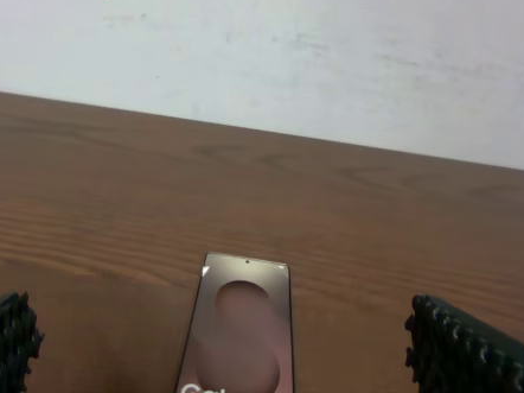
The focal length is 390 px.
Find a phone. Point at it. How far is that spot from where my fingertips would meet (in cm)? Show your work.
Where the fingertips would meet: at (225, 316), depth ≈ 9.5 cm
Phone: at (238, 347), depth ≈ 27.4 cm
Ahead = object depth - fingertip depth = 27.4 - 9.5 = 17.9 cm
Right of the fingertips ≈ 0.8 cm
Down from the fingertips ≈ 8.5 cm
Distance = √(ahead² + right² + down²) = √(17.9² + 0.8² + 8.5²) = 19.8 cm
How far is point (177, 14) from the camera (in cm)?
52.5
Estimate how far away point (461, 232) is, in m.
0.448
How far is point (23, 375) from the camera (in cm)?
9.2
